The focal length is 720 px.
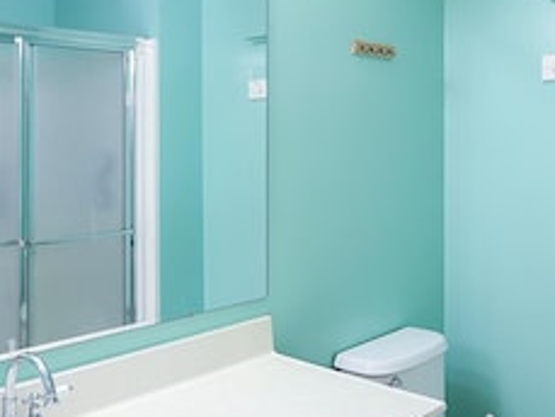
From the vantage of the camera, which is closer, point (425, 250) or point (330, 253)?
point (330, 253)

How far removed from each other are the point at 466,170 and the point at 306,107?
843 mm

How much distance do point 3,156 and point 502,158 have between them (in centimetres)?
175

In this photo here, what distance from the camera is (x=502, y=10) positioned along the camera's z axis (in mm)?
2590

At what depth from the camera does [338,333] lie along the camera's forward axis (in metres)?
2.25

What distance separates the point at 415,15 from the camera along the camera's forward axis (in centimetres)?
259

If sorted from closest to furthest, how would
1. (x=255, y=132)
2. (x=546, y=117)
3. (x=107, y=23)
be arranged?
(x=107, y=23) < (x=255, y=132) < (x=546, y=117)

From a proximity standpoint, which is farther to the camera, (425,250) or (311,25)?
(425,250)

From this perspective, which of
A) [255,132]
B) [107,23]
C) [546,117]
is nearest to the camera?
[107,23]

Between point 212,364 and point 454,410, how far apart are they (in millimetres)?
1268

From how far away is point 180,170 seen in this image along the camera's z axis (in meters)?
1.84

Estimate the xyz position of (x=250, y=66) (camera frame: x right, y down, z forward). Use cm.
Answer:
(-7, -38, 200)

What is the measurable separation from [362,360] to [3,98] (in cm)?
124

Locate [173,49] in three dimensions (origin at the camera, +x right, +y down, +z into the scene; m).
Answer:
(-0.25, -0.38, 1.83)

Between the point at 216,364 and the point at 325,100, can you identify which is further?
the point at 325,100

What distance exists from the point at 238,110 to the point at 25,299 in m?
0.76

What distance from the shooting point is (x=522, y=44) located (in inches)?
100

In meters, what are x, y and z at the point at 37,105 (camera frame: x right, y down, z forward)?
(-0.50, -0.21, 1.57)

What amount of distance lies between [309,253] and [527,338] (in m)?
0.95

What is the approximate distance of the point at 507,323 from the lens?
102 inches

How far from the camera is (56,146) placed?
1607mm

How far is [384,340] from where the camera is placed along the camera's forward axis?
2361 millimetres

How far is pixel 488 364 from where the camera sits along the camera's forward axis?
8.63 feet
